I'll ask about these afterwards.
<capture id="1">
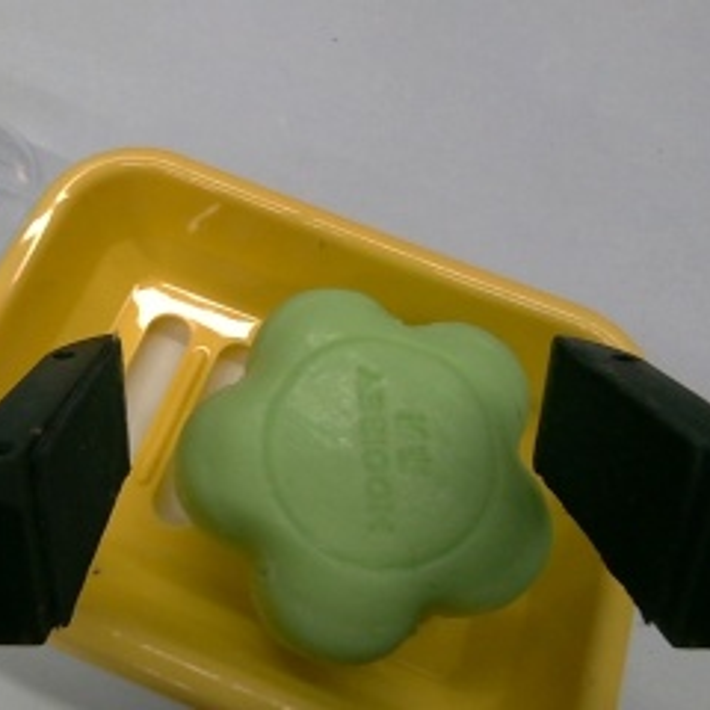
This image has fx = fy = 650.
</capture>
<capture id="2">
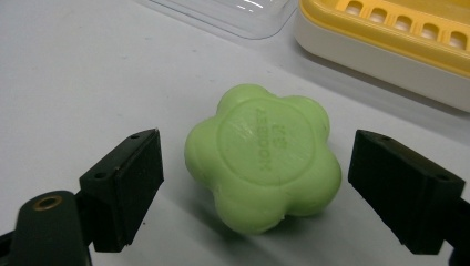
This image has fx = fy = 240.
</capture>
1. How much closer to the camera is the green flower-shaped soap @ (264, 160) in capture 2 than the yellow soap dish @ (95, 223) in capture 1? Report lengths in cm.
4.7 centimetres
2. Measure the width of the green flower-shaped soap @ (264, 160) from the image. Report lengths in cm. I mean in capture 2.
5.8 centimetres
